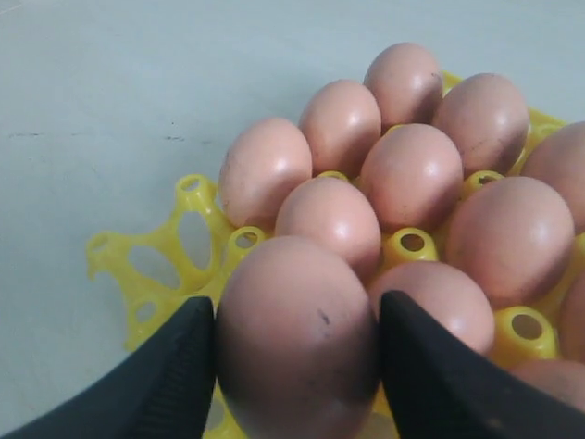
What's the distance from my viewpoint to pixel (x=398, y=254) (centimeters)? 17.9
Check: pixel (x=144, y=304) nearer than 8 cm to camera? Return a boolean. False
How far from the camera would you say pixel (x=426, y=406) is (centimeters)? 8.7
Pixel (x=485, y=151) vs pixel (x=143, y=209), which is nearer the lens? pixel (x=485, y=151)
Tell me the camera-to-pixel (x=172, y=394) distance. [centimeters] 8.4
